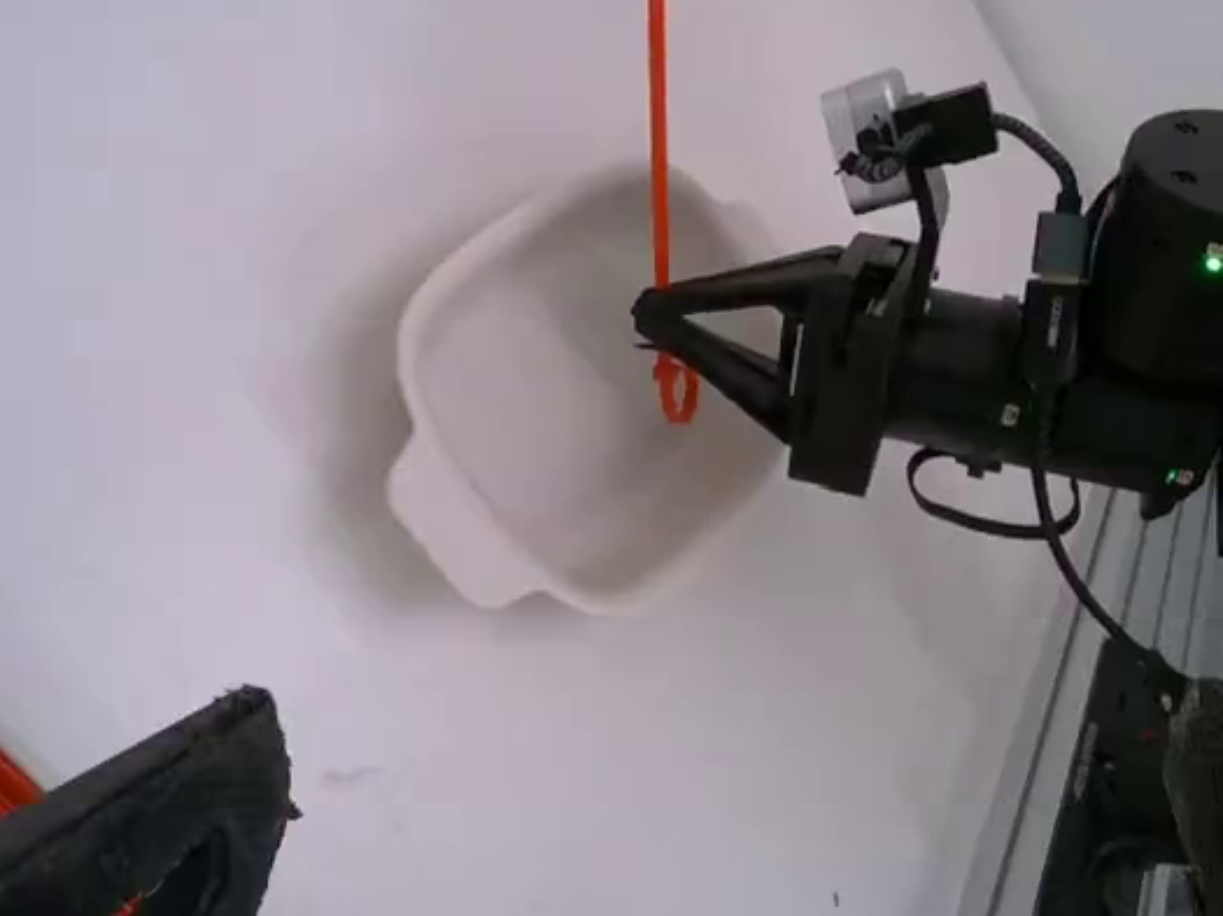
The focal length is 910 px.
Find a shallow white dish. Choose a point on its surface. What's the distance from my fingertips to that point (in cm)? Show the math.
Where the fingertips would meet: pixel (730, 733), depth ≈ 9.5 cm
Shallow white dish: pixel (543, 476), depth ≈ 36.0 cm
Ahead = object depth - fingertip depth = 36.0 - 9.5 = 26.5 cm
Right of the fingertips ≈ -7.2 cm
Down from the fingertips ≈ -0.5 cm
Total distance = √(ahead² + right² + down²) = √(26.5² + (-7.2)² + (-0.5)²) = 27.5 cm
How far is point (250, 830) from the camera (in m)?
0.087
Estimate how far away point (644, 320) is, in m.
0.346
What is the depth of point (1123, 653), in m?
0.569
